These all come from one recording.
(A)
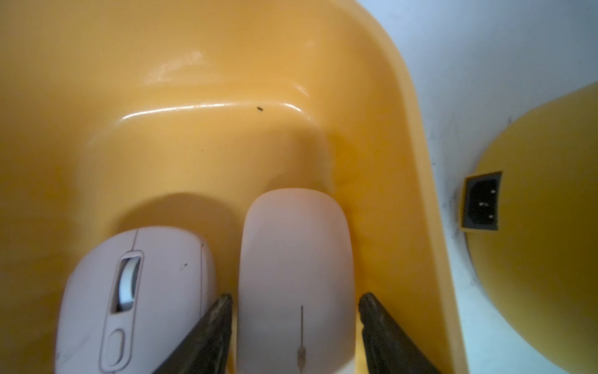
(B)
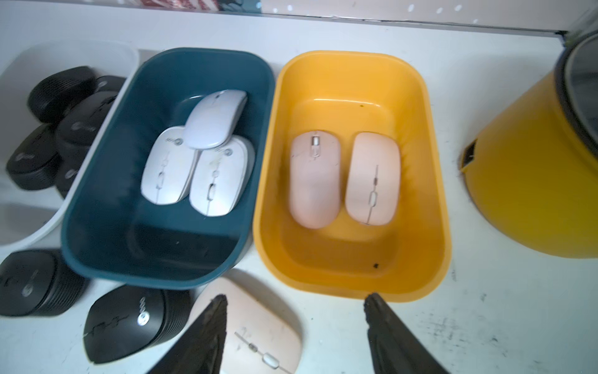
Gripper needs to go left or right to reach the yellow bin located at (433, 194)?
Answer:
right
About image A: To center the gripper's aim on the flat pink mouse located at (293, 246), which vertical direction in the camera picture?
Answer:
up
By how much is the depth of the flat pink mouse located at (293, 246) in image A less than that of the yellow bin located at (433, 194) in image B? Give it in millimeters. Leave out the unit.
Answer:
92
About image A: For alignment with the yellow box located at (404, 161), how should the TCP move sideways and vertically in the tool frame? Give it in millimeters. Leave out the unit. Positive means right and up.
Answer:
(38, 61)
